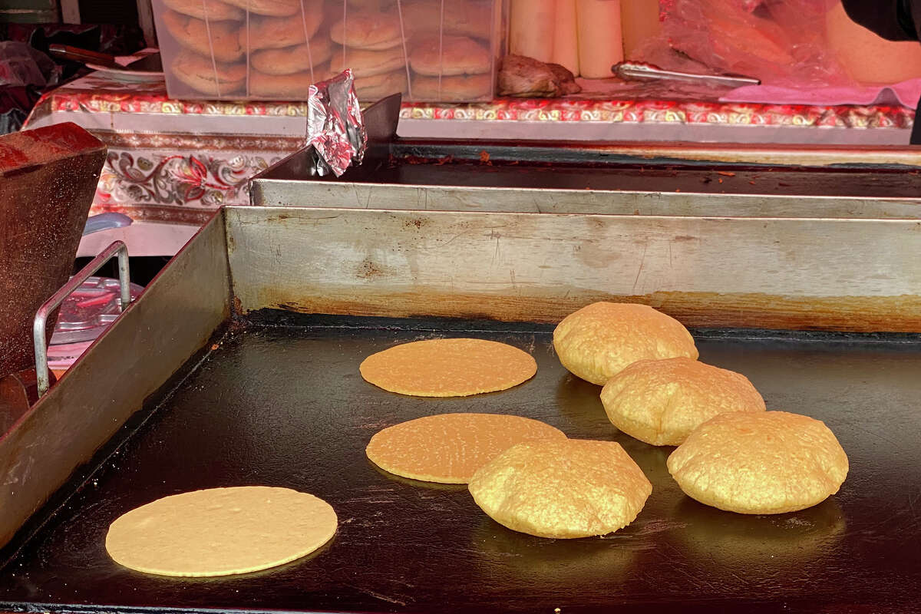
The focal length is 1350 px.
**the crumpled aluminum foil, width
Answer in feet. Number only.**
0.2

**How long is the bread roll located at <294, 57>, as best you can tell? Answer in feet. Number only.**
0.3

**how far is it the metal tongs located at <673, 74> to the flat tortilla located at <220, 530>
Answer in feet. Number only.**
3.1

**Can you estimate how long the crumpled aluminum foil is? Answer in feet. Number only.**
0.3

